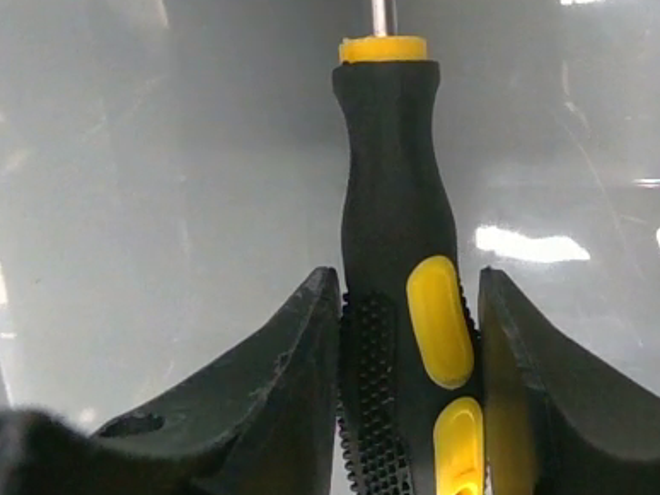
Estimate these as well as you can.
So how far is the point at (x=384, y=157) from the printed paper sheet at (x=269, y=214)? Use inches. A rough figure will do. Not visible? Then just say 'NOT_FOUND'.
NOT_FOUND
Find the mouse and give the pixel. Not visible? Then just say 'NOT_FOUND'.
NOT_FOUND
Where in the image can you see the black-and-yellow handle? Not visible? Then just say 'NOT_FOUND'.
(x=405, y=296)
